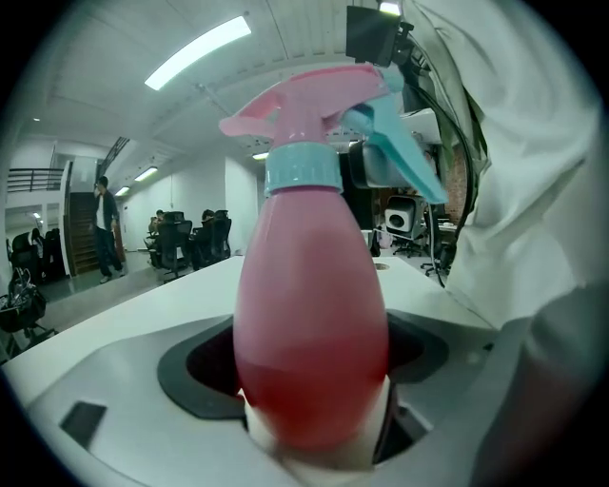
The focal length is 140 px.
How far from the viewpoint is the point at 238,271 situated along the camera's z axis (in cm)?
45.4

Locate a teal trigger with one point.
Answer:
[399, 152]

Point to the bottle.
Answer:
[309, 313]

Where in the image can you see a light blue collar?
(304, 170)
